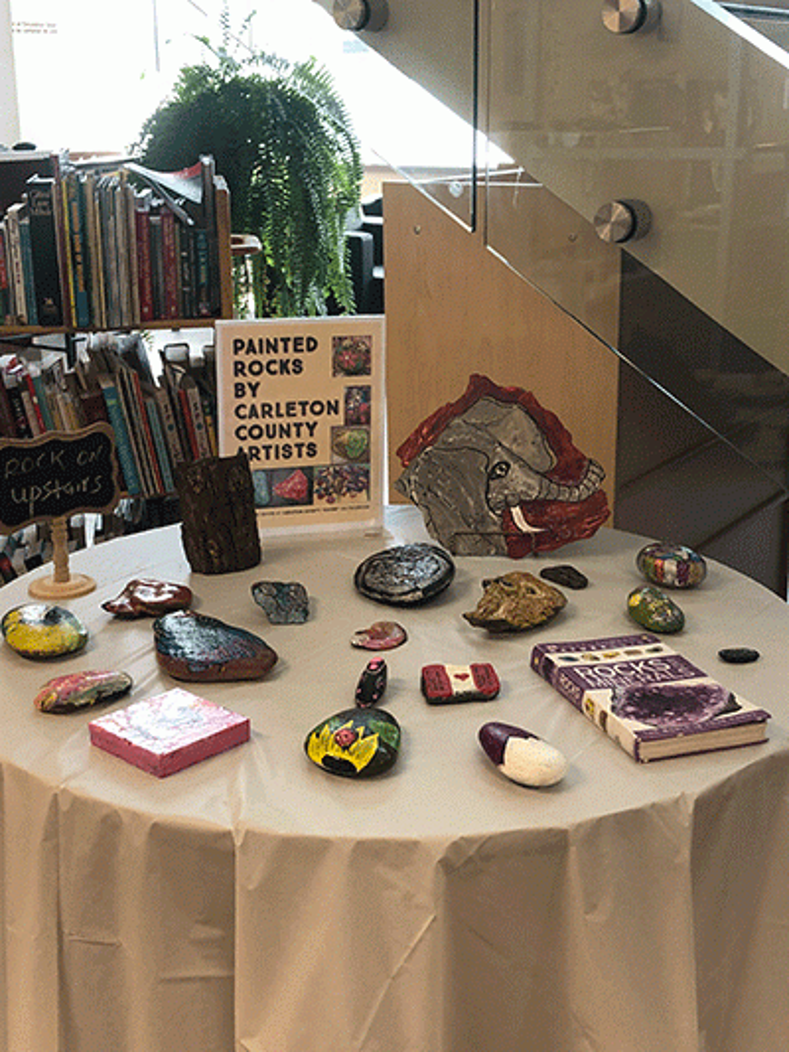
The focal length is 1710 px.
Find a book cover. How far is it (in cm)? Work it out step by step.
Location: (647, 695)
Endpoints: (531, 654), (764, 739)
Apparent size = sqrt((764 - 531)**2 + (739 - 654)**2) = 248 px
Real size ~ 22.5 cm
Depth = focal length * real size / apparent size = 1710 * 22.5 / 248 = 155.1 cm
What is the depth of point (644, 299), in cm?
233.9
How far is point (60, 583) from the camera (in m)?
1.877
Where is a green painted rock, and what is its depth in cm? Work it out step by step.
Location: (356, 743)
Endpoints: (304, 749), (399, 737)
Apparent size = sqrt((399 - 304)**2 + (749 - 737)**2) = 96 px
Real size ~ 8.2 cm
Depth = focal length * real size / apparent size = 1710 * 8.2 / 96 = 146.1 cm
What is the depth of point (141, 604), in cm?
178.9
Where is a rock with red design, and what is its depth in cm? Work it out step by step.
Location: (500, 476)
Endpoints: (405, 441), (608, 516)
Apparent size = sqrt((608 - 405)**2 + (516 - 441)**2) = 216 px
Real size ~ 25.1 cm
Depth = focal length * real size / apparent size = 1710 * 25.1 / 216 = 198.7 cm
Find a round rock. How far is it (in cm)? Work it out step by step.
Location: (405, 575)
Endpoints: (354, 581), (454, 567)
Apparent size = sqrt((454 - 354)**2 + (581 - 567)**2) = 101 px
Real size ~ 11.1 cm
Depth = focal length * real size / apparent size = 1710 * 11.1 / 101 = 187.9 cm
